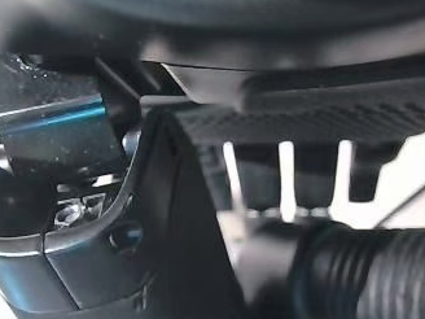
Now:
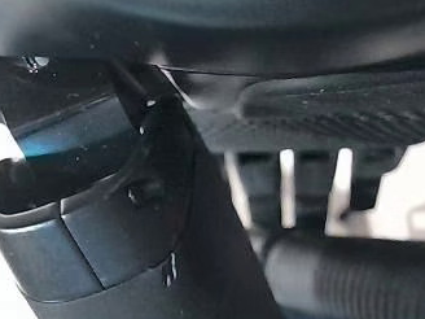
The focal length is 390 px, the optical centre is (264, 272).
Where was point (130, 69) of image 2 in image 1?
on the gripper
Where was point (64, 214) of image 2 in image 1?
moved
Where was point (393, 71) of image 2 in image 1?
on the gripper
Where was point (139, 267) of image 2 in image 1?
moved
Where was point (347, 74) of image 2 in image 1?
on the gripper
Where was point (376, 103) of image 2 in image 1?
on the gripper
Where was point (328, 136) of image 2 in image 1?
on the gripper
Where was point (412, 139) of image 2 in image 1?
on the gripper
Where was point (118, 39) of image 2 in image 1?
on the gripper
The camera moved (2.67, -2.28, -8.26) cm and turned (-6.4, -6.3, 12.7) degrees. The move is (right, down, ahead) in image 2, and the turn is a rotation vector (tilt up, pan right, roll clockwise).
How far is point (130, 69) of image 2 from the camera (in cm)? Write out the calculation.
Same point in image 1: it moves with the camera, so can't triangulate
Depth by eye ≈ 5.8 cm
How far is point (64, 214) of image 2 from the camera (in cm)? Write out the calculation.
Same point in image 1: it moved, so can't triangulate
Depth by eye ≈ 5.6 cm
